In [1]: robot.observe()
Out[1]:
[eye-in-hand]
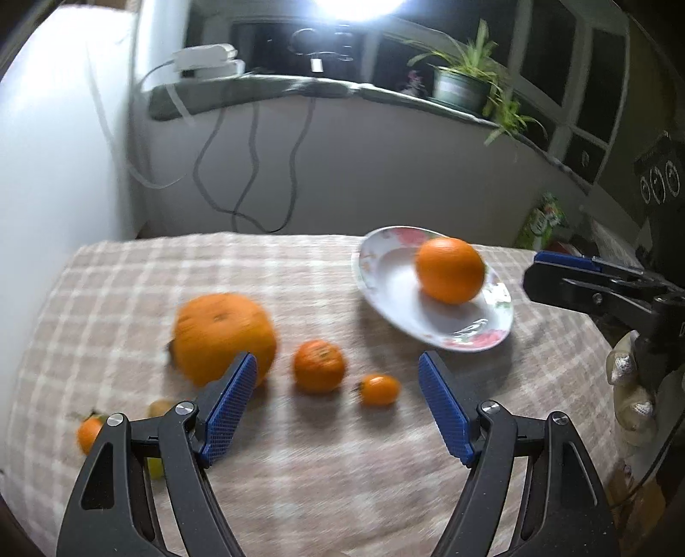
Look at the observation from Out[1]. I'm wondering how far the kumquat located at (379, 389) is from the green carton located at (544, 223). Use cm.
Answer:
89 centimeters
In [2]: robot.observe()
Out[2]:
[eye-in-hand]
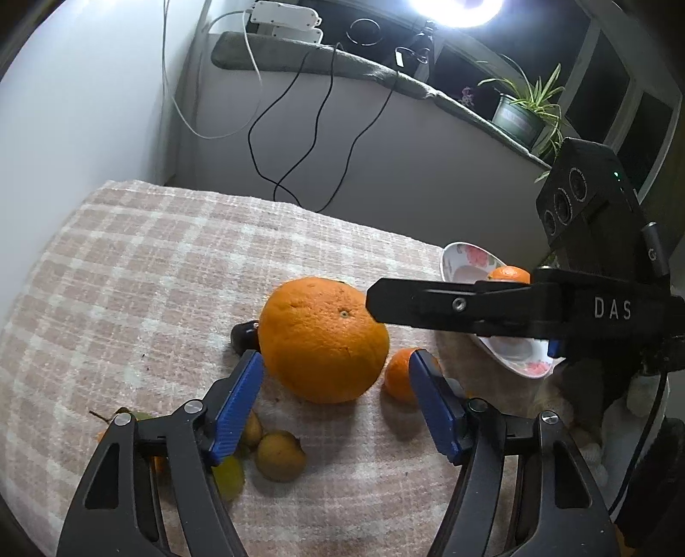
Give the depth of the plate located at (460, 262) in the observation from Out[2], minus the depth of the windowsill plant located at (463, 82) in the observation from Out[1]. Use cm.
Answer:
-18 centimeters
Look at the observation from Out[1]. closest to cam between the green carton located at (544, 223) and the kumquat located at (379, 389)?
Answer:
the kumquat
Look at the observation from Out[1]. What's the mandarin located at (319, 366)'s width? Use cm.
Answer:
4 centimeters
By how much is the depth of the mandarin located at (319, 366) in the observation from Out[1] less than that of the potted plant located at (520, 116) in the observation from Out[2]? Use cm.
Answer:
28 centimeters
